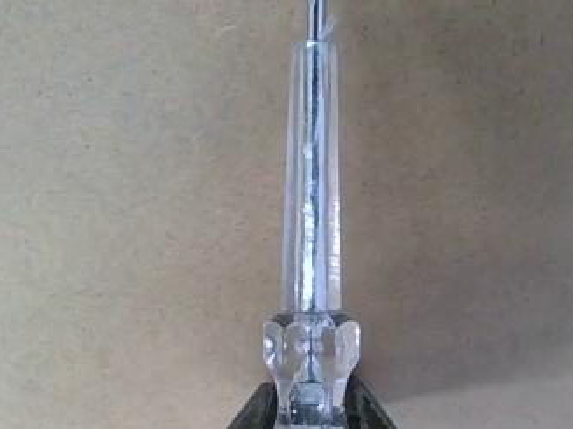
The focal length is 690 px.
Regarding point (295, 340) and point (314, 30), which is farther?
point (314, 30)

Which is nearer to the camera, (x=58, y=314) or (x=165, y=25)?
(x=165, y=25)

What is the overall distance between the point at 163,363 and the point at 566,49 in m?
0.10

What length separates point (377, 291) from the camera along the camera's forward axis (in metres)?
0.13

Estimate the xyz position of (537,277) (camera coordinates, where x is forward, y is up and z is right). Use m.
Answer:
(0.125, -0.012, 0.047)

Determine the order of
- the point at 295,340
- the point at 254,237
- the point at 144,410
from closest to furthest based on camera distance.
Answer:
1. the point at 295,340
2. the point at 254,237
3. the point at 144,410

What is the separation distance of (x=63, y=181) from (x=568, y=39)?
8.7 cm

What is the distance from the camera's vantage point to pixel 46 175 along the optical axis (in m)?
0.13

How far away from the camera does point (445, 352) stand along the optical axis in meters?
0.14

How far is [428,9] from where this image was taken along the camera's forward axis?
10.4cm

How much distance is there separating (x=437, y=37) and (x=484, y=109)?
0.045ft

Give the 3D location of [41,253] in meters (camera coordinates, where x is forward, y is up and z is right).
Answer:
(0.135, -0.008, -0.047)

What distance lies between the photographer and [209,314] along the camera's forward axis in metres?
0.14

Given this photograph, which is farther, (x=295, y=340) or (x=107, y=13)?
(x=107, y=13)

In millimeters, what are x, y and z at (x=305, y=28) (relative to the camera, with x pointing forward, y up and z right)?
(106, 27, 3)

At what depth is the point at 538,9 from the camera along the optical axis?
10.1 cm

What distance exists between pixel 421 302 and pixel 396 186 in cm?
2.6

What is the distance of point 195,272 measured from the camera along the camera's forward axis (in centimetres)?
13.4

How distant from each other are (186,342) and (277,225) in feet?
0.12

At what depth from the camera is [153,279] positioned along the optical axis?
13.5 centimetres

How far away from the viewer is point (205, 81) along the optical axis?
114mm

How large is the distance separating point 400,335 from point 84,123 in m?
0.07

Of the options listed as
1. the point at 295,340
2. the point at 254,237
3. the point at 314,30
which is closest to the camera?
the point at 295,340
